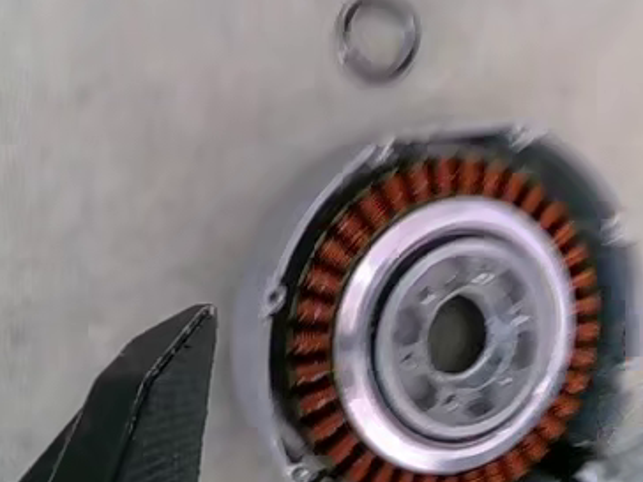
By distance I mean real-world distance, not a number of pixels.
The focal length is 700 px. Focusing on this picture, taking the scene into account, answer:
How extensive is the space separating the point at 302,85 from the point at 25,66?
5.5cm

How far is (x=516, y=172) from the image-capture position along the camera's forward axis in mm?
151

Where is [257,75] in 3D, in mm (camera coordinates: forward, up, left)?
(148, 35, 14)

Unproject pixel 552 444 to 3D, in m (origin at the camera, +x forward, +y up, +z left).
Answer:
(0.155, -0.046, -0.052)

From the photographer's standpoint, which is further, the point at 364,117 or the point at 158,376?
the point at 364,117

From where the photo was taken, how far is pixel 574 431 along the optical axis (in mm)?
156

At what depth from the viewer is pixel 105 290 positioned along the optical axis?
0.450ft

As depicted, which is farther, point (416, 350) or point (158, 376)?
point (416, 350)

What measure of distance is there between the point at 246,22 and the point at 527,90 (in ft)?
0.239

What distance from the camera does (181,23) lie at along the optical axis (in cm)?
14.2

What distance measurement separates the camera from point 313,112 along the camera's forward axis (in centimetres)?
15.3

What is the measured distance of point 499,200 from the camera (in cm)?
14.6

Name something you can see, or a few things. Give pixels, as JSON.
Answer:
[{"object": "motor housing", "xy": [442, 338]}]

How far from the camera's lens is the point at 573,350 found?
0.500ft

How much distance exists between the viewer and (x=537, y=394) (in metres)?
0.149

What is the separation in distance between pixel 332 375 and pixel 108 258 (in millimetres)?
49

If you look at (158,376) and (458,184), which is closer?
(158,376)

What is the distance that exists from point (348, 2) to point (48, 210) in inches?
3.07
